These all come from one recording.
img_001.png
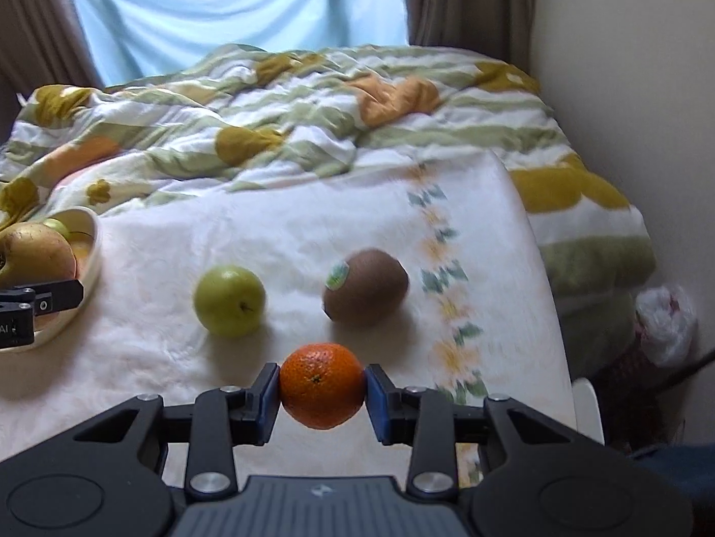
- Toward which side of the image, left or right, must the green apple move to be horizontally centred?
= right
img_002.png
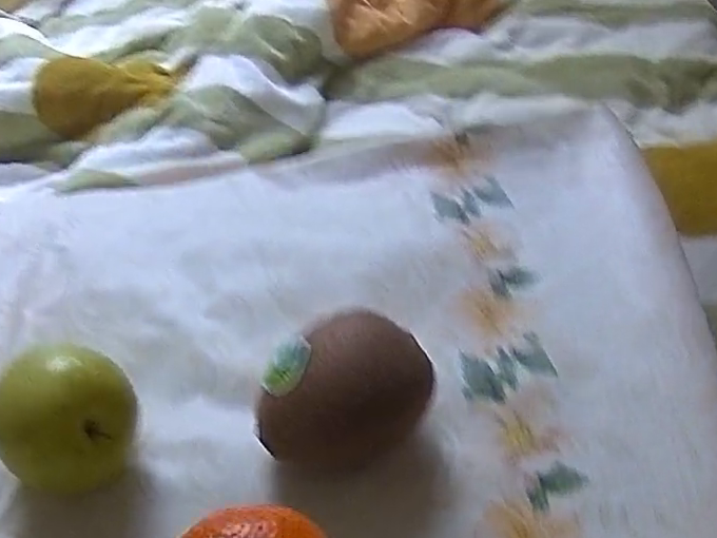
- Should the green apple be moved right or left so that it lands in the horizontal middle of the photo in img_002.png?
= right
